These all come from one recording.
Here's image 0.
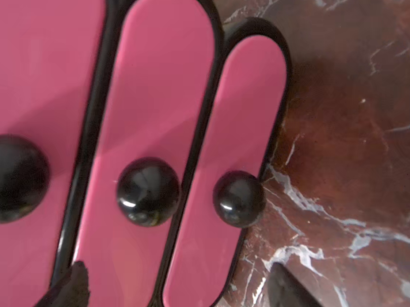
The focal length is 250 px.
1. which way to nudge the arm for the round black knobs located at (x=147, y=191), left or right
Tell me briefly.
Left, judging by the image.
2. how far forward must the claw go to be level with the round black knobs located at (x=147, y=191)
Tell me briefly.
The round black knobs located at (x=147, y=191) is 0.027 m ahead.
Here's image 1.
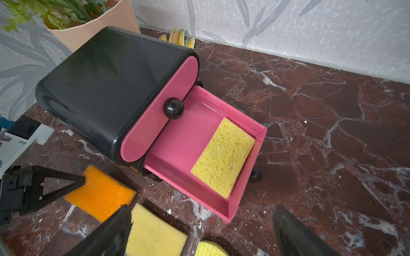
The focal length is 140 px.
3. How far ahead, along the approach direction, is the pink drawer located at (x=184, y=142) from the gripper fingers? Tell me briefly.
About 0.176 m along the axis.
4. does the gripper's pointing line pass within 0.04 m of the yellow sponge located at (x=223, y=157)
nope
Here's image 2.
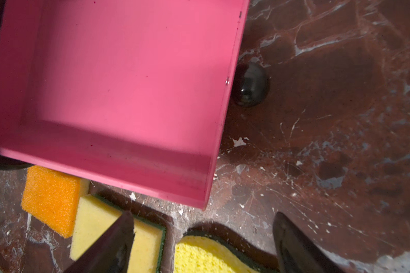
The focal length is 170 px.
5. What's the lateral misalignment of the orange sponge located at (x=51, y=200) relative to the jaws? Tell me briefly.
It comes to 0.205 m to the left.
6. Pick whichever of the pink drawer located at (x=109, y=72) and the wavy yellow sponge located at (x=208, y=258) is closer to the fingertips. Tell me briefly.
Closest is the wavy yellow sponge.
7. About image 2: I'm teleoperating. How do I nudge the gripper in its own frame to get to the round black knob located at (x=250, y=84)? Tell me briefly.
Move the gripper 0.032 m to the right, 0.056 m up and 0.052 m forward.
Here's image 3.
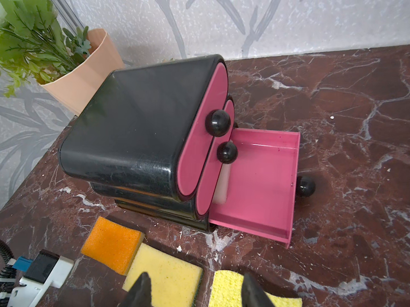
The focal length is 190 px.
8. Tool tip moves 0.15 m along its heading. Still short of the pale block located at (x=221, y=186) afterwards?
yep
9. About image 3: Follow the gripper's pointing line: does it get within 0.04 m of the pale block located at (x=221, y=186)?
nope
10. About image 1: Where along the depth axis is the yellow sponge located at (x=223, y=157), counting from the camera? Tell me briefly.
0.267 m.
